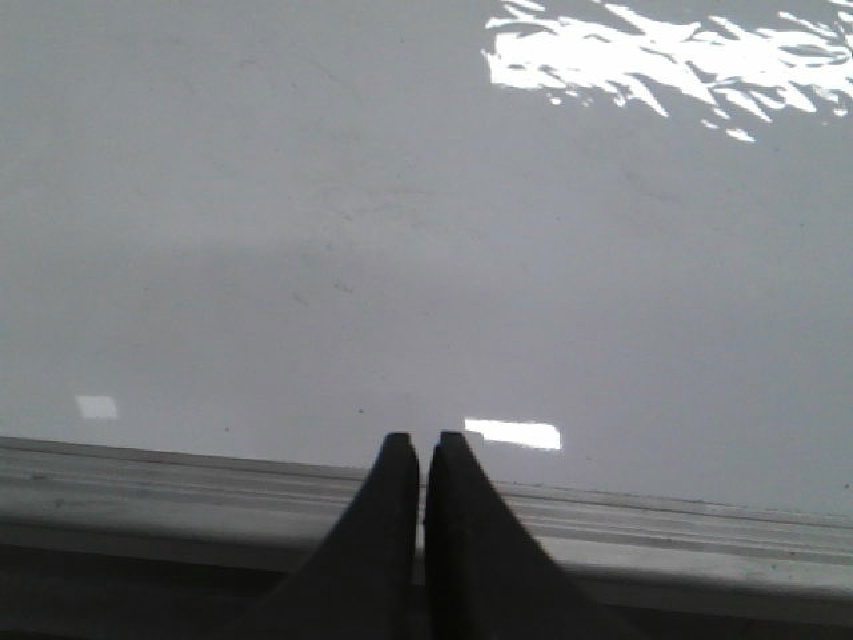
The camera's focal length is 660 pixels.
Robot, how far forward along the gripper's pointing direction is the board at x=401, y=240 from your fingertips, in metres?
0.093
